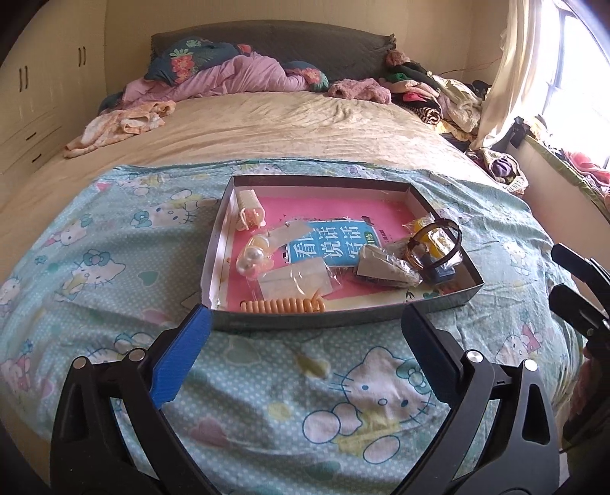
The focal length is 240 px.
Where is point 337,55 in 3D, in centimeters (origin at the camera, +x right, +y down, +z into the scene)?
(26.7, -155.0, 147.0)

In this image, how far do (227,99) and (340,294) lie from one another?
3.932 ft

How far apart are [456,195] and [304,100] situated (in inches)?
35.99

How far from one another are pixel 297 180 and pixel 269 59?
131.4 cm

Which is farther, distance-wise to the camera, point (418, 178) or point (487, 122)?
point (487, 122)

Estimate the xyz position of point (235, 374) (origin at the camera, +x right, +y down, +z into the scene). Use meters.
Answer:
(-0.059, 0.112, 0.170)

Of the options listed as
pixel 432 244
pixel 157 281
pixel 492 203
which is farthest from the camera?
pixel 492 203

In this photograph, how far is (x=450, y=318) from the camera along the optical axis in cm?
23.0

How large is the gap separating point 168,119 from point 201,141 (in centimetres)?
43.5

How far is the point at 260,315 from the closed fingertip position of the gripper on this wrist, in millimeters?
58

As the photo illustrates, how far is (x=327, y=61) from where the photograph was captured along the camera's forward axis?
1.501 metres

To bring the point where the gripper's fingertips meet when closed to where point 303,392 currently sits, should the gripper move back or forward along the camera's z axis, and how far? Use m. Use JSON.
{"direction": "forward", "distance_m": 0.037}

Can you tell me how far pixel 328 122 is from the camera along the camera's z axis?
0.744 meters

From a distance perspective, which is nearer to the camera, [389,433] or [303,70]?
[389,433]

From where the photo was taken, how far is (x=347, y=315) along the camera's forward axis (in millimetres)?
192

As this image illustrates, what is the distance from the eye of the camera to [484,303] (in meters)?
0.243

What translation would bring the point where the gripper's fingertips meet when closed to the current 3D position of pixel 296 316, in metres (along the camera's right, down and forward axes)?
(-0.006, 0.023, 0.048)

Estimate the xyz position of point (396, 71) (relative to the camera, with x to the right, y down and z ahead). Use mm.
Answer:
(722, -1359, 1383)

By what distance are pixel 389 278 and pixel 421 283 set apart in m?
0.057

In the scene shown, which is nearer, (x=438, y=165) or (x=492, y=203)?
(x=492, y=203)

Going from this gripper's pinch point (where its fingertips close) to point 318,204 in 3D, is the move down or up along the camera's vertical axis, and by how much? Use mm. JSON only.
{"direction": "up", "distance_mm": 94}

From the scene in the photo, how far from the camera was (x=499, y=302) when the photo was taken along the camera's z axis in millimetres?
243

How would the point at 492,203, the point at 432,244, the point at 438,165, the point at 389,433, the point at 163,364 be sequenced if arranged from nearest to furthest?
the point at 163,364 → the point at 389,433 → the point at 432,244 → the point at 492,203 → the point at 438,165

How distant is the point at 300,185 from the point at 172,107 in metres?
0.933

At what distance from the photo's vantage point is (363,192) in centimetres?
37.4

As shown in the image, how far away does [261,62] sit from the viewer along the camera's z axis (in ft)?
3.564

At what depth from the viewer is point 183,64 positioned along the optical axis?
0.855 meters
